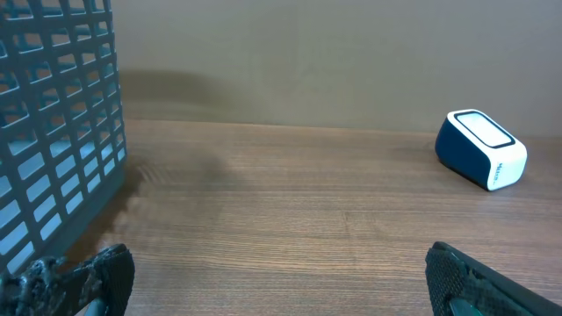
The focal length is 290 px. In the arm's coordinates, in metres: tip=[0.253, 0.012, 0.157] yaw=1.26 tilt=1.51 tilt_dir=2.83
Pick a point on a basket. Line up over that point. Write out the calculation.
Basket: at (63, 150)
Spot straight below the gripper: below the picture
Error right in the picture ≈ -0.204 m
Error up in the picture ≈ 0.169 m
Picture right, in the arm's axes = (cos(yaw), sin(yaw)) = (cos(1.26), sin(1.26)) = (0.306, 0.952)
Picture up, in the arm's axes = (-sin(yaw), cos(yaw)) = (-0.952, 0.306)
Move = error right × picture right + error up × picture up = -0.204 × (0.306, 0.952) + 0.169 × (-0.952, 0.306) = (-0.223, -0.142) m
Target = tip + move = (0.253, 0.012) + (-0.223, -0.142) = (0.030, -0.130) m
Length of the move = √((-0.223)² + (-0.142)²) = 0.264 m
Lined up already (within 0.02 m)? 0.264 ≥ 0.02, so no
